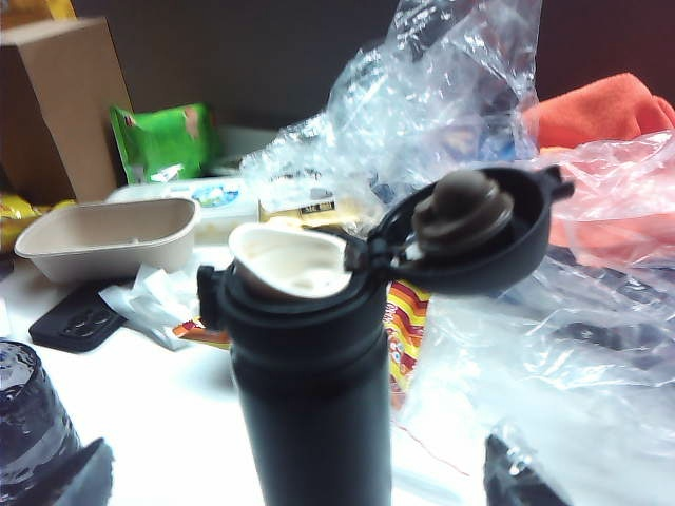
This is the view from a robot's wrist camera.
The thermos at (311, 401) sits 7 inches from the camera.
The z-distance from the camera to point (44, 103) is 22 inches.
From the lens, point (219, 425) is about 14 inches away.
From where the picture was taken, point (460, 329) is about 16 inches away.
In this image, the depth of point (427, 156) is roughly 16 inches.
